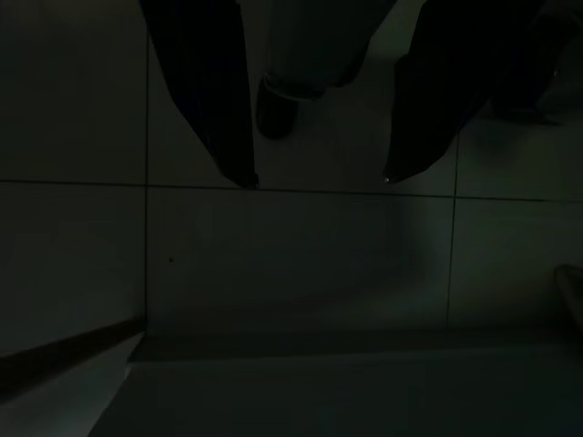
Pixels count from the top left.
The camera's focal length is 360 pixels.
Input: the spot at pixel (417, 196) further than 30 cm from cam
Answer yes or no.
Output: Yes.
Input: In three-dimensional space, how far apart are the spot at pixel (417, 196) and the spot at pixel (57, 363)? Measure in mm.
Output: 622 mm.
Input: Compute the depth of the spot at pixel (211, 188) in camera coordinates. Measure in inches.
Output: 25.0 in.
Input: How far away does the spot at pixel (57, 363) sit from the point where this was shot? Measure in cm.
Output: 40.8 cm.
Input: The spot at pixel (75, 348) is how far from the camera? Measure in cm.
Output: 44.6 cm.
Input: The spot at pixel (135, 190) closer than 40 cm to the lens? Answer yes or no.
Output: No.
